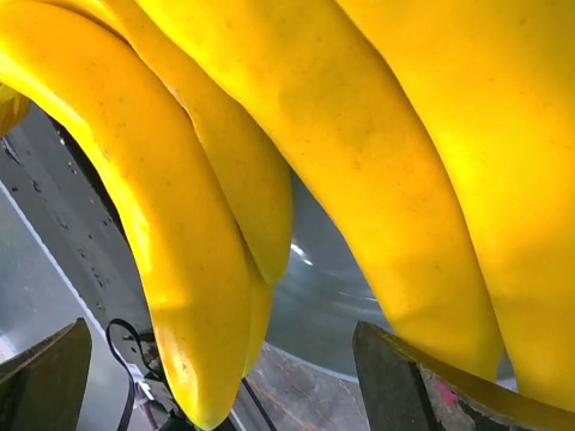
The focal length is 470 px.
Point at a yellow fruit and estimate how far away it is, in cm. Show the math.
Position in the image: (276, 42)
Opposite edges: (305, 183), (408, 102)
Span in pixels = √((408 - 305)² + (183 - 102)²) = 131 px
Real span ≈ 2.8 cm
Depth = focal length · real span / span in pixels = 470 · 2.8 / 131 = 10.0 cm
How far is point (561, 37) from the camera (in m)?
0.077
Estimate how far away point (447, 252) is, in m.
0.103
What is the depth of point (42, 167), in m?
0.307
